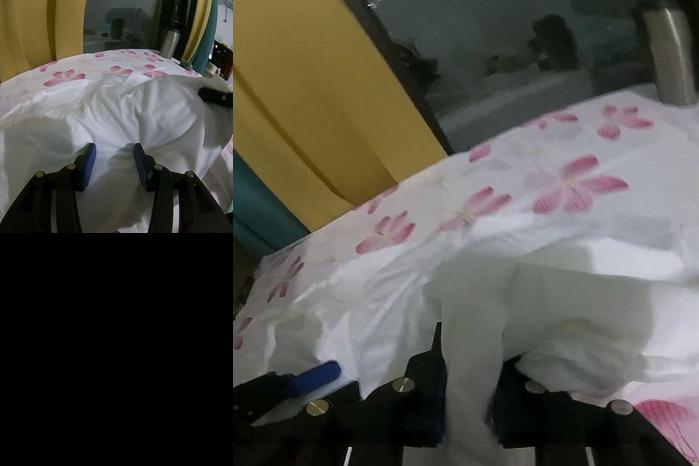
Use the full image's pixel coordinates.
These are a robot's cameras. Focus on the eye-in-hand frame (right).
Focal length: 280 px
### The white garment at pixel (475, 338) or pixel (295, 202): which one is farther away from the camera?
pixel (295, 202)

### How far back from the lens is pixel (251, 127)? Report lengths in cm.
around 33.4 cm

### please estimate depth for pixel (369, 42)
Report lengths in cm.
around 30.7 cm

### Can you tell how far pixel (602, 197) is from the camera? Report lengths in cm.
around 23.2 cm

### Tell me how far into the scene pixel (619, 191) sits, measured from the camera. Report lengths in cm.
around 22.7 cm

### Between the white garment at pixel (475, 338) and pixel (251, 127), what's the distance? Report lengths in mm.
around 478 mm

